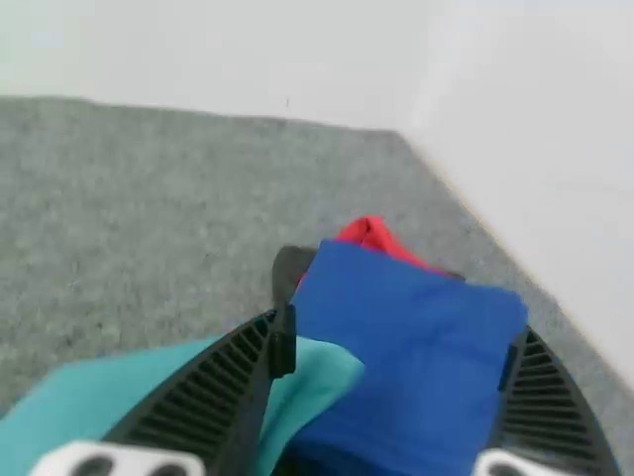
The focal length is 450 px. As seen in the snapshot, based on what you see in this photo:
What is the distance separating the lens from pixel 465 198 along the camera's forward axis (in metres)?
0.525

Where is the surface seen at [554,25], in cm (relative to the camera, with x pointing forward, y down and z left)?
(44.9, -21.4, -22.8)

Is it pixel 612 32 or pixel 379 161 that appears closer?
pixel 612 32

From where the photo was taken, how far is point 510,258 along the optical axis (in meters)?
0.467

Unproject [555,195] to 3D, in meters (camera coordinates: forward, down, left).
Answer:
(0.464, -0.044, -0.236)

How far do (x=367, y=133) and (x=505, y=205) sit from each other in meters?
0.188

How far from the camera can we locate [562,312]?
43.3 cm

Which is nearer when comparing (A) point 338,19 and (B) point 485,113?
(A) point 338,19

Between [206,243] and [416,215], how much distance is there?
0.739ft

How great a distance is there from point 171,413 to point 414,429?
16.4 centimetres

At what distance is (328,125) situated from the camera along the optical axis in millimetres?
546

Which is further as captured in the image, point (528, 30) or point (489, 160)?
point (489, 160)

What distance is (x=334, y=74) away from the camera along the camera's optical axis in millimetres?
519

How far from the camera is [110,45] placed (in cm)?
40.0

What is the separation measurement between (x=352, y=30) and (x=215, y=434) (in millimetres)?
487

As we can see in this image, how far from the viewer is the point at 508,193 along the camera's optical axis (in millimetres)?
504

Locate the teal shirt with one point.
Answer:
[313, 381]

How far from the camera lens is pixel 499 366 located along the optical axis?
0.830 ft
